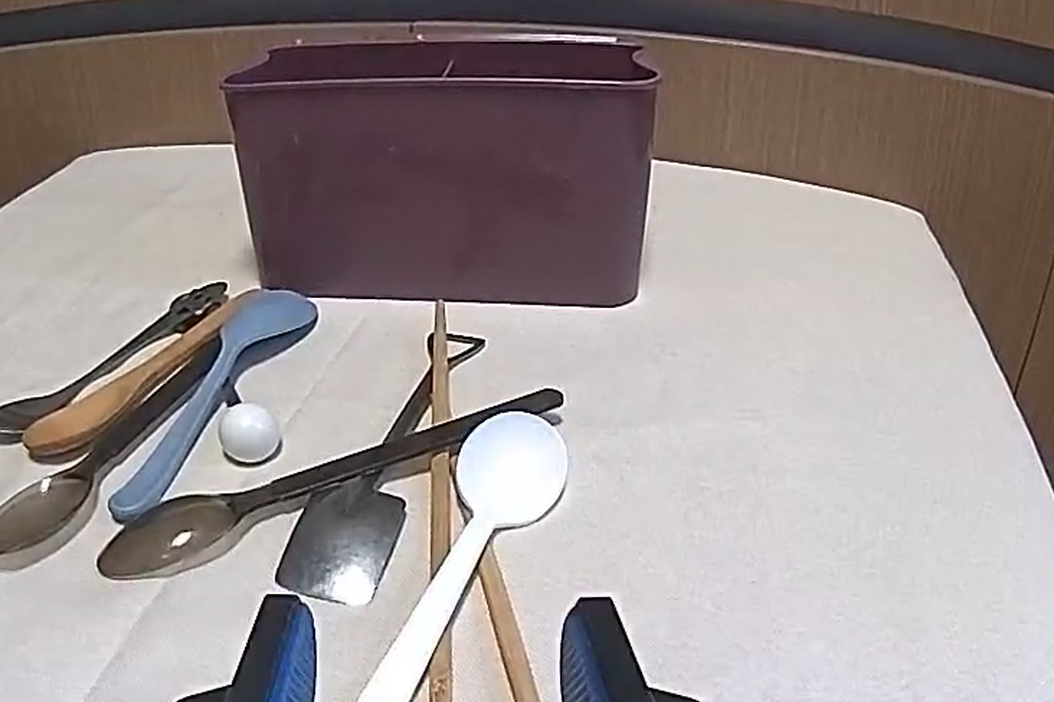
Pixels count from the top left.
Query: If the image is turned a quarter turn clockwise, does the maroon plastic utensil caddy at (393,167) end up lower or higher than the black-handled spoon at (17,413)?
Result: lower
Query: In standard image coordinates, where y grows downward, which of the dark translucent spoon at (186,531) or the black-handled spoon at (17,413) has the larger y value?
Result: the dark translucent spoon
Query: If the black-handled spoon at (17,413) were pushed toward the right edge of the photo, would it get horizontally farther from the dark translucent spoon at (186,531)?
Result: no
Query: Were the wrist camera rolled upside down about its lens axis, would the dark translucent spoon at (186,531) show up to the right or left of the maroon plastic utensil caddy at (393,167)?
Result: right
